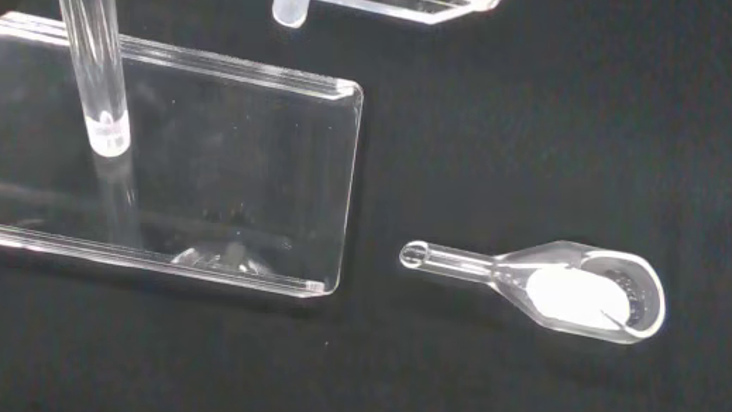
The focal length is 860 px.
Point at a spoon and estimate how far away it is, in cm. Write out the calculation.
Position in the image: (569, 289)
Opposite edges: (399, 253), (665, 306)
Size in the image = sqrt((665 - 399)^2 + (306 - 253)^2) = 271 px
Actual size: about 10.8 cm
Depth = focal length * actual size / size in the image = 860 * 10.8 / 271 = 34.3 cm
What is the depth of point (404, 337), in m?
0.342
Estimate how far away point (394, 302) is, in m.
0.346
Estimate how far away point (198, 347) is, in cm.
33.0
